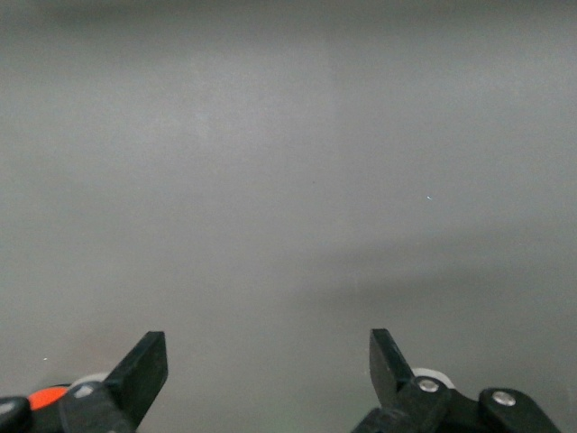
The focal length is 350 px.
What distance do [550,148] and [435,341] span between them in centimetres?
37.1

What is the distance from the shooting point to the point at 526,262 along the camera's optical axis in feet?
1.93

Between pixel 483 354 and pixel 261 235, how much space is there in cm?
44.4

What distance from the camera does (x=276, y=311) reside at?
1.961 ft

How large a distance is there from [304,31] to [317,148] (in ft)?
0.58

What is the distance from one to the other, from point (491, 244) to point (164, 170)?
55.3 cm

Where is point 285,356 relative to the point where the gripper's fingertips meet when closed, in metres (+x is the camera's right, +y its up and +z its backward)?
(0.000, -0.176, -0.446)

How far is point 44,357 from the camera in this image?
60.9cm

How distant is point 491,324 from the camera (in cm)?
60.3

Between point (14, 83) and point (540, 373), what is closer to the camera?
point (14, 83)

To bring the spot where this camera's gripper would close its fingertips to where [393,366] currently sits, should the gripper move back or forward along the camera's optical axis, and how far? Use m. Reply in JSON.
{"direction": "back", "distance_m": 0.046}

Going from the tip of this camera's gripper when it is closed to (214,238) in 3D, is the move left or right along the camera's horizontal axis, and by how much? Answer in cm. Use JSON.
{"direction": "left", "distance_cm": 11.7}

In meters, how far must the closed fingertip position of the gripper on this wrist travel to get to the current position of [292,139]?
0.43

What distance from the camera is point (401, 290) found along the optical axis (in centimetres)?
59.3

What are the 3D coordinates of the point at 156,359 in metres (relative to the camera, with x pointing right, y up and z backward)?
(-0.056, -0.058, -0.144)

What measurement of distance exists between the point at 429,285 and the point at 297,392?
30.0 cm

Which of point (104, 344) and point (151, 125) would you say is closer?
point (151, 125)

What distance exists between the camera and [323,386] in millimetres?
619

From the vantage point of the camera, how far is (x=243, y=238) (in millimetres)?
578

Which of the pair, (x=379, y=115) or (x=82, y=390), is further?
(x=379, y=115)

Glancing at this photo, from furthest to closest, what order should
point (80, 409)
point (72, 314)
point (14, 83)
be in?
point (72, 314), point (14, 83), point (80, 409)

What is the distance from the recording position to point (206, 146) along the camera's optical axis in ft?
1.82

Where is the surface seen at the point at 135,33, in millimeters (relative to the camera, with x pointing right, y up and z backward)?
(-237, 285, -528)

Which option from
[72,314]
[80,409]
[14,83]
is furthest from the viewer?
[72,314]

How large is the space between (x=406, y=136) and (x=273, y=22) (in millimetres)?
270

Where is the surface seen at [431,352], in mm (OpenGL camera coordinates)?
(246, -232, -611)

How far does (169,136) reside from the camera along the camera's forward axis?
1.811ft
